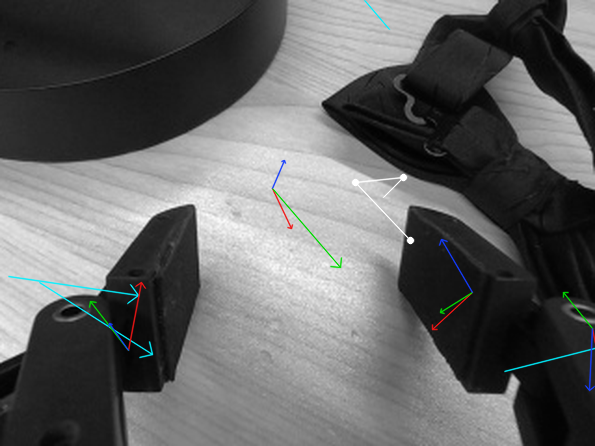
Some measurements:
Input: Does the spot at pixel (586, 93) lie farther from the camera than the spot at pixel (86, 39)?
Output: no
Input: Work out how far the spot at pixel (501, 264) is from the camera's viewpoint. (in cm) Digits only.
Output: 7.0
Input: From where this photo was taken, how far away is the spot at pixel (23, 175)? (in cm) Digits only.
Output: 11.9
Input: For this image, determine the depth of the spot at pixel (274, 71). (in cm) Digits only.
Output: 14.8
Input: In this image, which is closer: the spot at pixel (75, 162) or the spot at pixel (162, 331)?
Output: spot at pixel (162, 331)
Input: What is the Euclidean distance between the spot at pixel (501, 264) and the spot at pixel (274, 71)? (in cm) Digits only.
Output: 10.9
